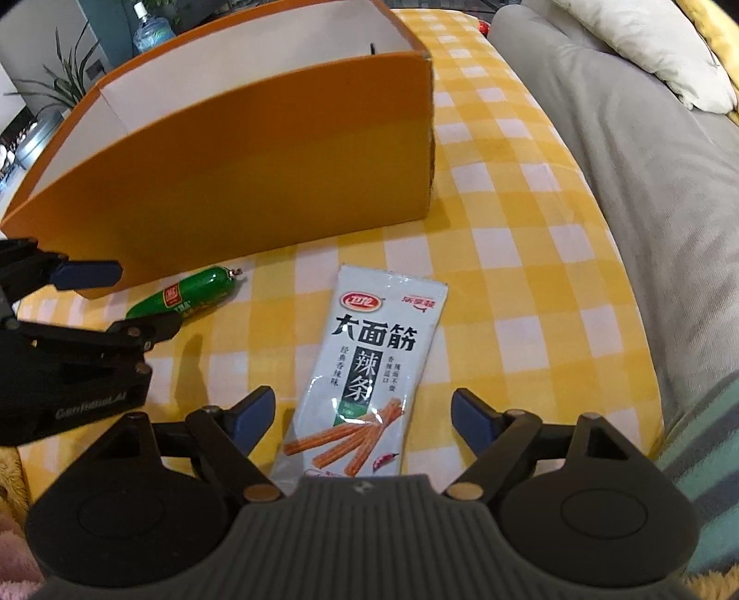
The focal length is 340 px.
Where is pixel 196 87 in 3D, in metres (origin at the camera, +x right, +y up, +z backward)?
(-0.175, 0.235, -0.275)

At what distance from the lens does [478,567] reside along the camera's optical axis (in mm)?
37

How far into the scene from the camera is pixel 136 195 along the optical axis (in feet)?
0.508

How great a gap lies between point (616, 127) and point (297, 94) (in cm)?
45.2

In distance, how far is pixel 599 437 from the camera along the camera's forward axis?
0.073 metres

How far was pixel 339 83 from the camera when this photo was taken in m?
0.127

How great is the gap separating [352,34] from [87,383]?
1.146 ft

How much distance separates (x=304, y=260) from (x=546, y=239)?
0.518ft

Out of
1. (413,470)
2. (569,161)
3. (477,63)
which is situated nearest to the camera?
(413,470)

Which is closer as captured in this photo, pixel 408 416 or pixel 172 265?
pixel 408 416

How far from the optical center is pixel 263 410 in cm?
12.0

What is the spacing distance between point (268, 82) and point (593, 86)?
1.710ft

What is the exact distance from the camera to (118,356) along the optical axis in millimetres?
119

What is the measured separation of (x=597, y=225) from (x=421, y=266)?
138mm

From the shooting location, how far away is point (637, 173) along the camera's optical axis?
0.304 m

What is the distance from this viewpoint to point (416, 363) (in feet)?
0.546

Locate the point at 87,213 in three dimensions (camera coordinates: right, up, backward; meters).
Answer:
(-0.168, 0.059, -0.153)

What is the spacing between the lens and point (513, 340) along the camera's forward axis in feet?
0.578

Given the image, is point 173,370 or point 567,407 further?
point 173,370

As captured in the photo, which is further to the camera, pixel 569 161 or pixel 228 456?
pixel 569 161

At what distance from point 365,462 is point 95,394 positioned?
0.388 feet

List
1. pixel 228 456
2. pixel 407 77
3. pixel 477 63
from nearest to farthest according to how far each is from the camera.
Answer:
pixel 228 456 → pixel 407 77 → pixel 477 63

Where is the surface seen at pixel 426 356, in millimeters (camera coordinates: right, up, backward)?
(31, -22, -171)
